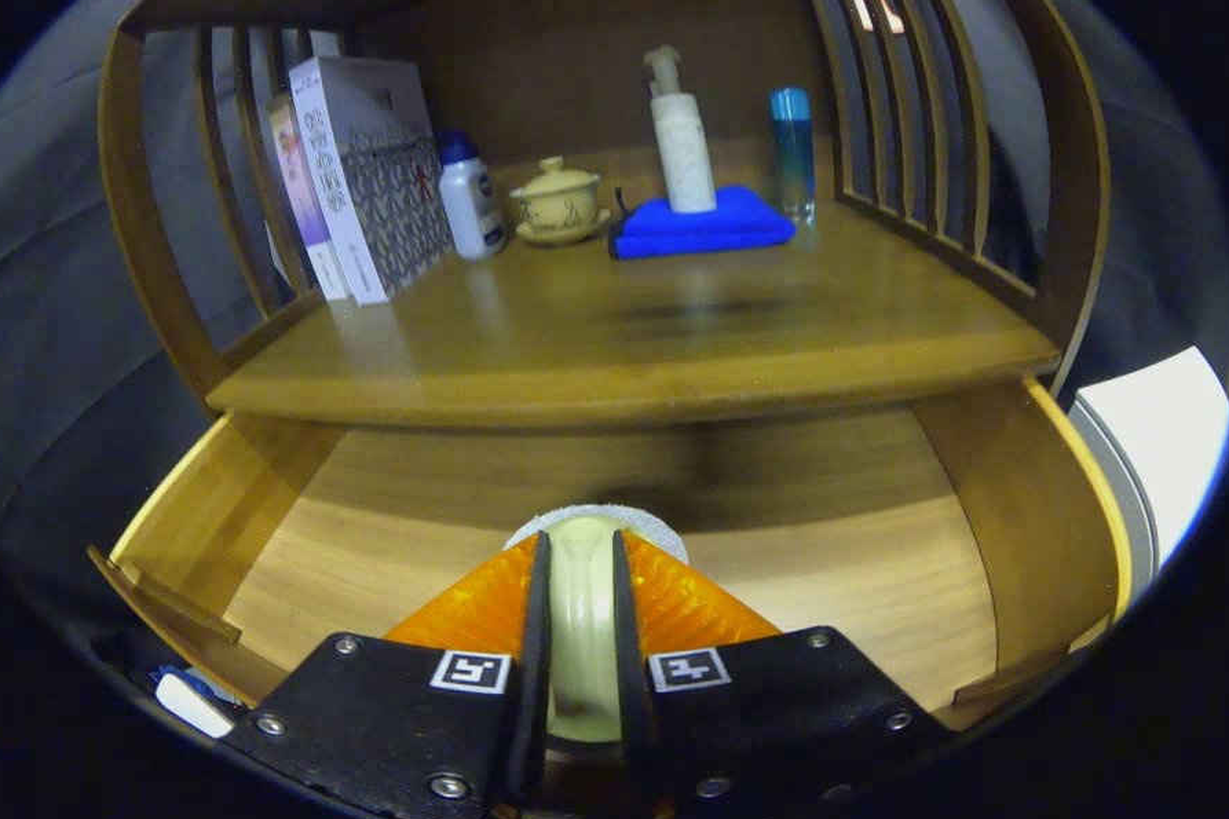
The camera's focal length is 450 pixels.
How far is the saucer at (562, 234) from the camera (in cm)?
39.9
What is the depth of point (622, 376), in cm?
19.0
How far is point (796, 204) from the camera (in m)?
0.36
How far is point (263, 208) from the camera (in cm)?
30.8
